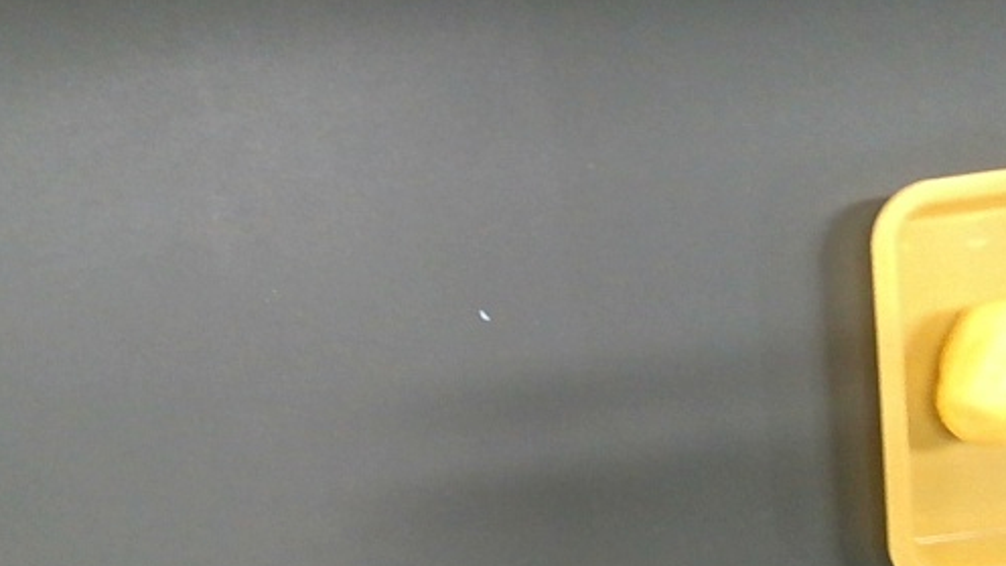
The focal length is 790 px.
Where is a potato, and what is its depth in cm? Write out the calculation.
Position in the image: (992, 368)
Opposite edges: (992, 301), (992, 441)
Apparent size = 441 − 301 = 140 px
True size ≈ 8.5 cm
Depth = focal length × true size / apparent size = 790 × 8.5 / 140 = 48.0 cm
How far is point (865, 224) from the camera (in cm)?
49.6
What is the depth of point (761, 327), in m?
0.504
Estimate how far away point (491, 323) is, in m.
0.505
